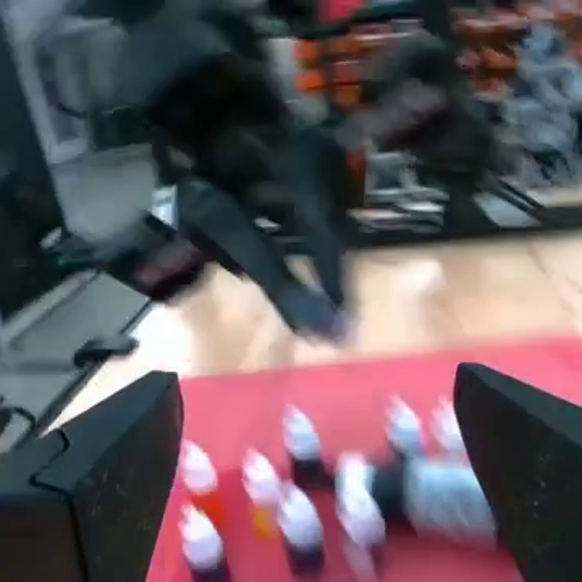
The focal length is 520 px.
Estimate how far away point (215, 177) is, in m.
0.242
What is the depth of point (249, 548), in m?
0.271
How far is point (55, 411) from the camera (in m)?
0.422
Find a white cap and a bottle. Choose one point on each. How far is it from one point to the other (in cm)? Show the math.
White cap: pixel (198, 469), depth ≈ 28.1 cm
Bottle: pixel (201, 540), depth ≈ 23.7 cm
Difference in the image plane ≈ 1.9 cm
Depth difference = 28.1 − 23.7 = 4.4 cm
Distance = √(difference in the image plane² + depth difference²) = √(1.9² + 4.4²) = 4.8 cm
